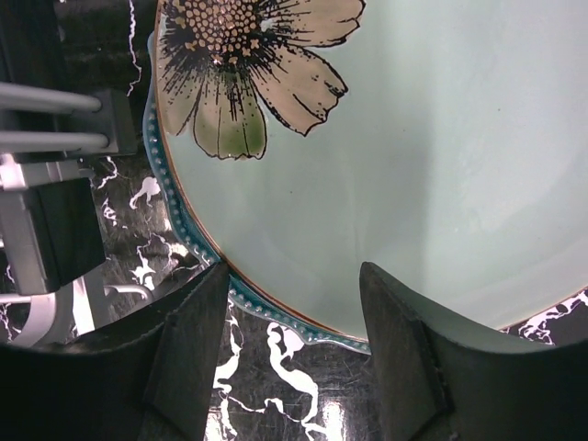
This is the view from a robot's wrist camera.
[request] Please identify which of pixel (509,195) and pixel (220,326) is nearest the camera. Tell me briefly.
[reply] Looking at pixel (509,195) and pixel (220,326), what sits nearer the lens is pixel (220,326).
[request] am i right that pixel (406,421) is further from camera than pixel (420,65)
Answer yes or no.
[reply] No
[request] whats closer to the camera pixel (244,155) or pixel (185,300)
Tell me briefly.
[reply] Looking at pixel (244,155) and pixel (185,300), the camera sits closer to pixel (185,300).
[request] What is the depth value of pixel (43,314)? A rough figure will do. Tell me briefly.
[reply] Pixel (43,314) sits 10 centimetres from the camera.
